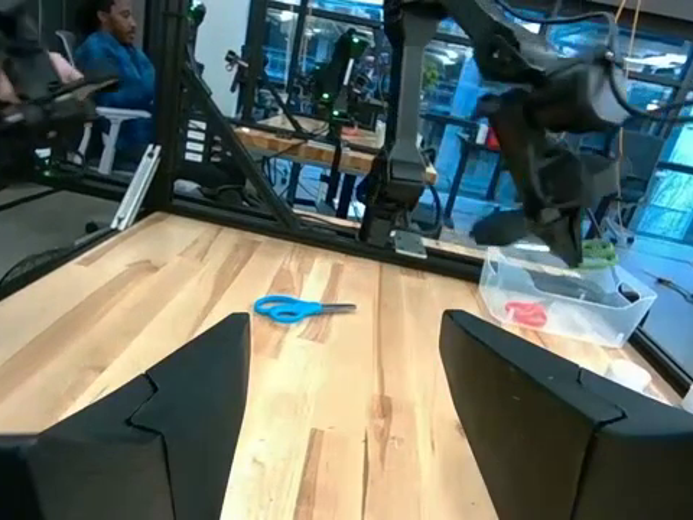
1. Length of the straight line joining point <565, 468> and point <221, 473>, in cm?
5.5
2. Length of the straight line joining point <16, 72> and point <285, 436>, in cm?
42.0
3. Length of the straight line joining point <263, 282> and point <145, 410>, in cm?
54.2
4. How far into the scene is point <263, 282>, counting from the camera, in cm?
59.7
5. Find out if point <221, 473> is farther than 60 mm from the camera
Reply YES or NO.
YES.
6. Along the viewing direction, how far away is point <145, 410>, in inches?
2.4
